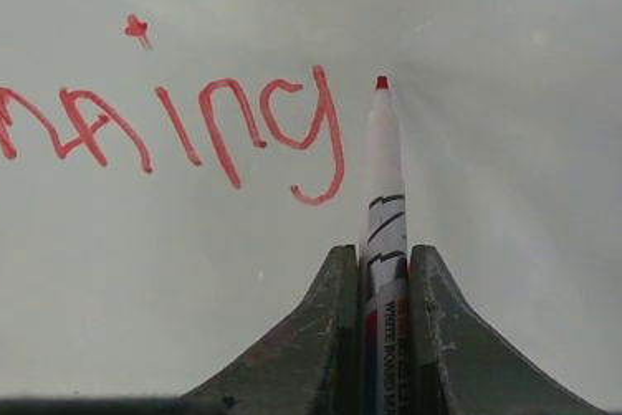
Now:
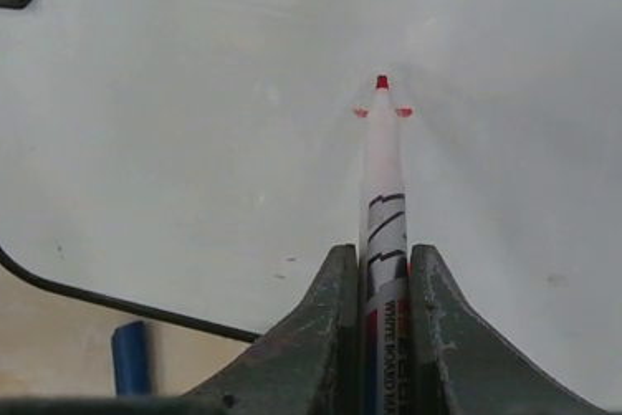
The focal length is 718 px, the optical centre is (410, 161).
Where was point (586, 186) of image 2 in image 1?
[233, 321]
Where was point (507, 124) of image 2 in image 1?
[159, 287]
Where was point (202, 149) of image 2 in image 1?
out of view
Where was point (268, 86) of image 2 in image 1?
[1, 279]
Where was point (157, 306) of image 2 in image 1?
out of view
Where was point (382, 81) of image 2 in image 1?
moved
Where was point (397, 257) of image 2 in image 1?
on the gripper
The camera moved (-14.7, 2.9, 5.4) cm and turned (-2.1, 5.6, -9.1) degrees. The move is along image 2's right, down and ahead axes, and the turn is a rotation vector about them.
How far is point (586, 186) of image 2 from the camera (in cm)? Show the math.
Same point in image 1: (233, 321)
Lens distortion: small
Corrected for the turn = (233, 321) rotated by (2.1, -5.6, 9.1) degrees = (136, 262)
Shift in x = 136 - 586 = -450 px
Pixels from centre = 136 - 410 = -274 px
Depth = (focal length · move right - pixels from centre · move ahead) / shift = (718 · (-14.7) - (-274) · 5.4) / (-450) = (-10554.6 - (-1479.6)) / (-450) = -9075 / (-450) = 20.2 cm
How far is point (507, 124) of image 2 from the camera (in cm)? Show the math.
Same point in image 1: (159, 287)
Lens distortion: small
Corrected for the turn = (159, 287) rotated by (2.1, -5.6, 9.1) degrees = (63, 216)
Shift in x = 63 - 507 = -444 px
Pixels from centre = 63 - 410 = -347 px
Depth = (focal length · move right - pixels from centre · move ahead) / shift = (718 · (-14.7) - (-347) · 5.4) / (-444) = (-10554.6 - (-1873.8)) / (-444) = -8680.8 / (-444) = 19.6 cm
